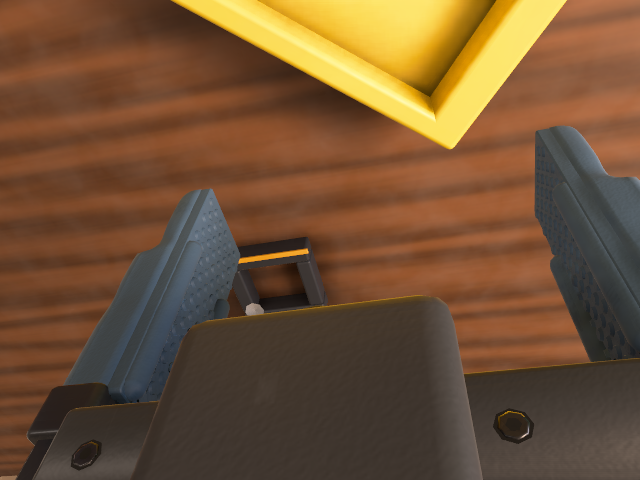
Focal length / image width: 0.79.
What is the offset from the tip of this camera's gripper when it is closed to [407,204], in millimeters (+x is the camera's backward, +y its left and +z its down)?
(-381, -76, -25)

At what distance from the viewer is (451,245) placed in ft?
1.857

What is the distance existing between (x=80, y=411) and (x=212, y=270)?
6.9 centimetres

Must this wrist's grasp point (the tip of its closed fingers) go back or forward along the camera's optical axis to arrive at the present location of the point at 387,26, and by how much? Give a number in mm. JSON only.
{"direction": "forward", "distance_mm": 229}

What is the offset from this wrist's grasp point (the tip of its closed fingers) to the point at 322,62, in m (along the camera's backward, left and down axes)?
(-0.209, 0.014, -0.115)

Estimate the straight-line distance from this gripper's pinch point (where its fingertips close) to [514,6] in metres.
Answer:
0.253

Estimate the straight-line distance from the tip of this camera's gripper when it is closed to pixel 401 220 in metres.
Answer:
0.401

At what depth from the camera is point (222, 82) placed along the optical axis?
1.554 ft

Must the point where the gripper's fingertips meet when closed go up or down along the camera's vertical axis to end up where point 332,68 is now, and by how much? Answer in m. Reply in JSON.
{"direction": "up", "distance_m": 0.111}

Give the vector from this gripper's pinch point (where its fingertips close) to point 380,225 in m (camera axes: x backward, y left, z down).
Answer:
(-0.400, -0.050, -0.003)

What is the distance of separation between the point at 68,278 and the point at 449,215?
47.0cm

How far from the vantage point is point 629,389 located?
0.064m

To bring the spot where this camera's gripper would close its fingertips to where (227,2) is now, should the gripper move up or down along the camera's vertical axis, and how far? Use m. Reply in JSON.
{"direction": "up", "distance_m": 0.149}

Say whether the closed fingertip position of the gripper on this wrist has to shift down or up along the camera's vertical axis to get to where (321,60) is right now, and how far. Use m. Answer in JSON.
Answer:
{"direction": "up", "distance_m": 0.116}

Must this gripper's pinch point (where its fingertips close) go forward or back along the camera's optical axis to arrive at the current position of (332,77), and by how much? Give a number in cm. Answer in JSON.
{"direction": "forward", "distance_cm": 21.5}

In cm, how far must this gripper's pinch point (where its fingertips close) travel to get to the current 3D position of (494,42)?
25.0

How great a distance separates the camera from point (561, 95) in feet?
1.499

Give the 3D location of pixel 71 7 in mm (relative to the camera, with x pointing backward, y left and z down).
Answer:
(-443, 216, -202)

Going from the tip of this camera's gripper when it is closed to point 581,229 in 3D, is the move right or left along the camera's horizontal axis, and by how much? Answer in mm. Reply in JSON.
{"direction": "right", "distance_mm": 38}

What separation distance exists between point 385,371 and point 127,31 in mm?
483
